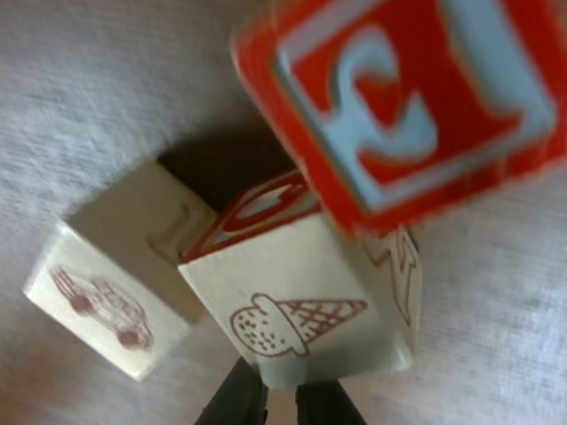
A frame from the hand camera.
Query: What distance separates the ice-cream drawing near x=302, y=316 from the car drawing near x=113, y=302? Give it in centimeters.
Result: Roughly 4 centimeters in a straight line.
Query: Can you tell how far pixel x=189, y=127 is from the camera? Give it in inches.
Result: Around 4 inches.
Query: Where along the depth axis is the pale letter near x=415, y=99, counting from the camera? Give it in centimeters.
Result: 4 centimeters.
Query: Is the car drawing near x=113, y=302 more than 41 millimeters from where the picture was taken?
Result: yes
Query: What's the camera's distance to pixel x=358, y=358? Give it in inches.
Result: That's 3 inches.
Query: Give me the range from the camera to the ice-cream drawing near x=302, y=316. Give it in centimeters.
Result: Depth: 7 centimeters.
